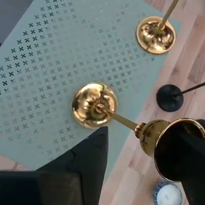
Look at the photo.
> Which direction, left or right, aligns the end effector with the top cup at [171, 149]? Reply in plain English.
The lateral correction needed for the top cup at [171, 149] is to the right.
